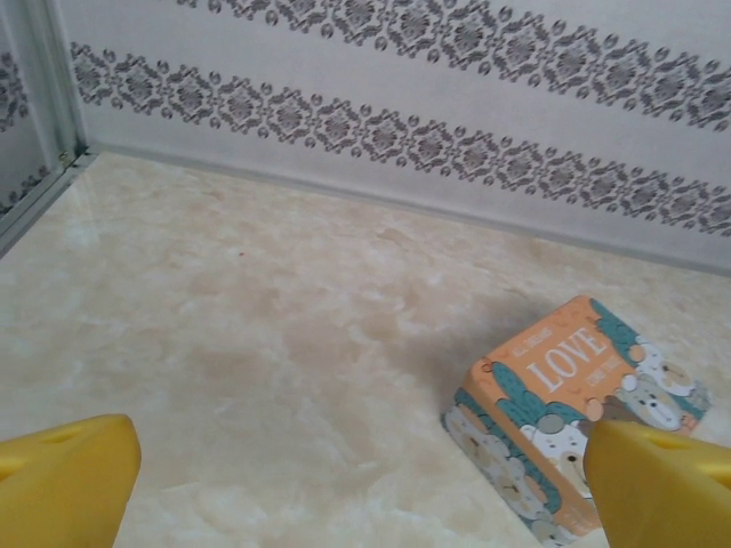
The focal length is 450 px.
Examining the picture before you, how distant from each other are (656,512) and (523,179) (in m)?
0.569

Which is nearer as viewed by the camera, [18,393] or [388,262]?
[18,393]

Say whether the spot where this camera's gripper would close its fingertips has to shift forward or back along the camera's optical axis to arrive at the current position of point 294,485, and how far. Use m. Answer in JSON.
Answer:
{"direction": "forward", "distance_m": 0.219}

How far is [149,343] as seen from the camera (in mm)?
371

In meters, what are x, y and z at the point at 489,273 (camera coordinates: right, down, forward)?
(0.153, -0.005, 0.525)

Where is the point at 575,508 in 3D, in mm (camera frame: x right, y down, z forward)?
(136, 145, 279)

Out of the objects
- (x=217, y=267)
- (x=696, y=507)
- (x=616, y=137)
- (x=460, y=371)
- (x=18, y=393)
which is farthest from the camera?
(x=616, y=137)

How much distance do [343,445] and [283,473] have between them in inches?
1.92

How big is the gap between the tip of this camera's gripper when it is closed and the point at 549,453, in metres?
0.243

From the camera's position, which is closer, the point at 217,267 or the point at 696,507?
the point at 696,507

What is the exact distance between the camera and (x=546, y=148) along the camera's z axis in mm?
562

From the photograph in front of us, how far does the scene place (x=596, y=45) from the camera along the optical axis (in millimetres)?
481

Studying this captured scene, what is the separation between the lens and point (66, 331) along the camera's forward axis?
0.362m

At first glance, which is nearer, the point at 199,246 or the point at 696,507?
the point at 696,507

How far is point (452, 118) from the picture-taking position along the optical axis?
0.542 m

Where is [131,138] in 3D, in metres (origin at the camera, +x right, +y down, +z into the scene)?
(-0.291, -0.179, 0.574)

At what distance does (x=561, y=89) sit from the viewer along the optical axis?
20.21 inches

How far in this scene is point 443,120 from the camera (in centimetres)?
54.4

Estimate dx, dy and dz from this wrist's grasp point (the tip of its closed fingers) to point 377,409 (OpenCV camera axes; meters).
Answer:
(0.015, 0.074, 0.276)

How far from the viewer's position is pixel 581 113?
0.530m

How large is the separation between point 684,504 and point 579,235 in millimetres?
640

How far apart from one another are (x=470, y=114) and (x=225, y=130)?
303 millimetres

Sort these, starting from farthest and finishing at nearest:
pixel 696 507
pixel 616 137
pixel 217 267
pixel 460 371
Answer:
pixel 616 137 → pixel 217 267 → pixel 460 371 → pixel 696 507

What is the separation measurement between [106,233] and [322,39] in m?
0.307

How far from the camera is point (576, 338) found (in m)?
0.369

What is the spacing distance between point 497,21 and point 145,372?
0.482m

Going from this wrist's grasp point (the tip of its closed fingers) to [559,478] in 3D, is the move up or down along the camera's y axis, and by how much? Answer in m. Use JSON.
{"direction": "down", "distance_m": 0.093}
